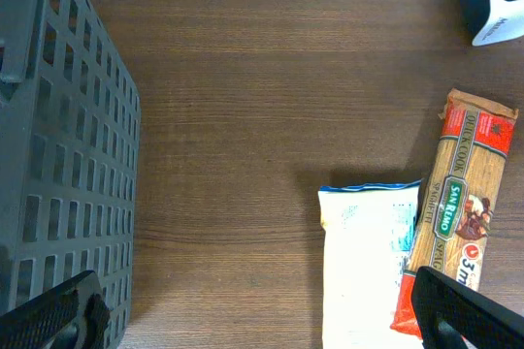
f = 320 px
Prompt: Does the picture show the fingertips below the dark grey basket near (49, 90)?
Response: Yes

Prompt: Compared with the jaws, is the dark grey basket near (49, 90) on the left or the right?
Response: Left

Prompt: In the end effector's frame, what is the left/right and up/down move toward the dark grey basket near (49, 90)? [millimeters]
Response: 137 millimeters to the left, 32 millimeters up

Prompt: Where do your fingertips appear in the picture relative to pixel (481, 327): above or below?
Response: Above

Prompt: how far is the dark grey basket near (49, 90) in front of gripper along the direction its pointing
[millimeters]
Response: 137 millimeters

